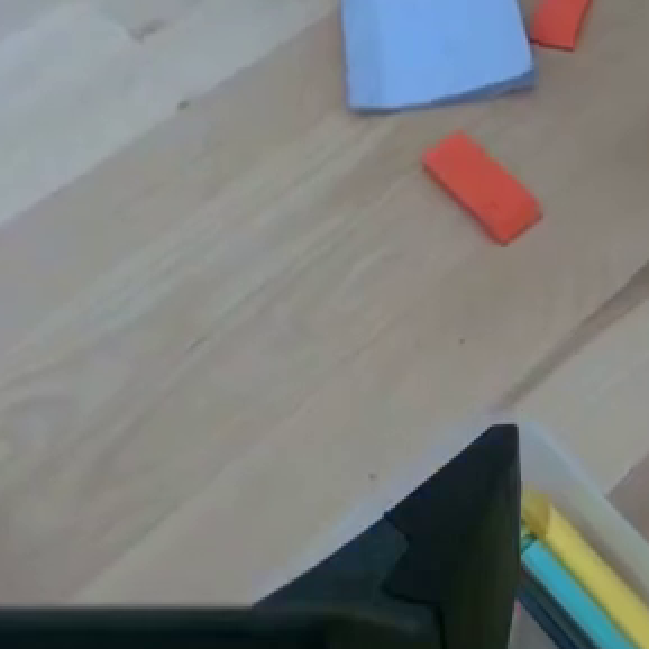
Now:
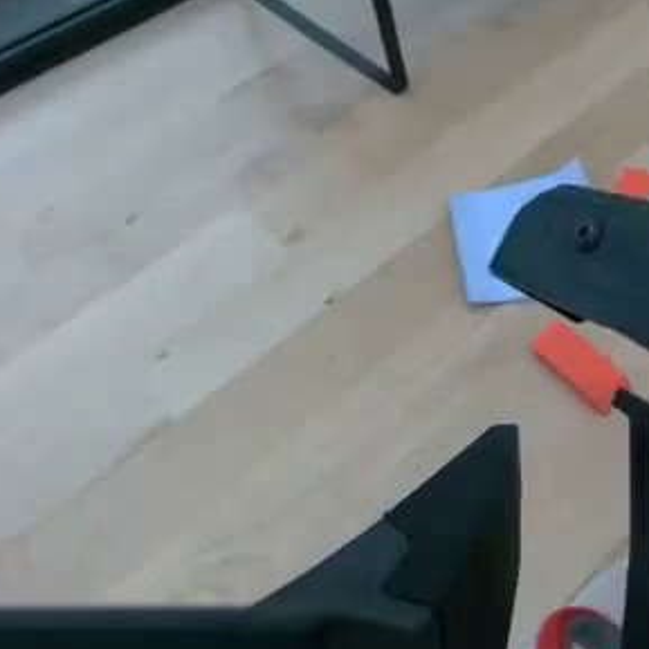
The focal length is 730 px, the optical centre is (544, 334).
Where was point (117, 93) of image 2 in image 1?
out of view
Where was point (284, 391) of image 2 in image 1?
[116, 209]
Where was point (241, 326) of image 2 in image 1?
[73, 132]
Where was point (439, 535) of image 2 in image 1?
on the gripper
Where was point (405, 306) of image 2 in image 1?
[274, 112]
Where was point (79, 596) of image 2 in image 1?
out of view
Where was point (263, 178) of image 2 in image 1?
out of view
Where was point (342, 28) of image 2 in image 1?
out of view
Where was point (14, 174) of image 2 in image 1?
out of view
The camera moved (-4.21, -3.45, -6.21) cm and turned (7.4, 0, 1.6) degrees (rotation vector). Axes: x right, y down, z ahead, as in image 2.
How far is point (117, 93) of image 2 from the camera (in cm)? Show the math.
In image 1: out of view, so can't triangulate
Estimated depth: about 47.0 cm
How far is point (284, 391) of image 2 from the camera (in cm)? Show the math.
In image 1: (116, 209)
Lens distortion: small
With the camera's turn undone = (116, 209) rotated by (-7.4, 0, -1.6) degrees = (119, 316)
Parallax in x = 119 - 284 = -165 px
Pixels from centre = 119 - 544 = -425 px
Depth = (focal length * move right - pixels from centre * move ahead) / parallax = (730 * (-4.21) - (-425) * (-6.21)) / (-165) = (-3073.3 - 2639.25) / (-165) = -5712.55 / (-165) = 34.6 cm
